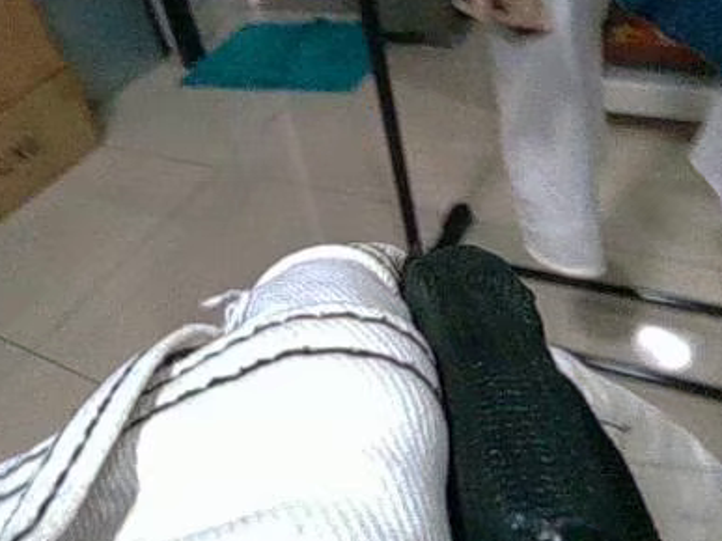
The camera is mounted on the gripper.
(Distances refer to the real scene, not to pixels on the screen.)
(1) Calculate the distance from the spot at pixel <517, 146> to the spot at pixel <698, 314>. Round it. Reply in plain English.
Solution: I get 0.40 meters.
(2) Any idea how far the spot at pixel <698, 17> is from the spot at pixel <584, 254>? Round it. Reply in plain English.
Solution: It's about 0.29 meters.
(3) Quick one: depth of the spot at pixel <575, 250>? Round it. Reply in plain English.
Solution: The spot at pixel <575, 250> sits about 0.89 meters away.
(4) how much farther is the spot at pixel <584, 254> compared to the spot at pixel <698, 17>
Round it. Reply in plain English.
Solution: My estimate is 0.17 meters.
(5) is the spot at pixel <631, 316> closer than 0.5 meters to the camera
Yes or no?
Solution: No
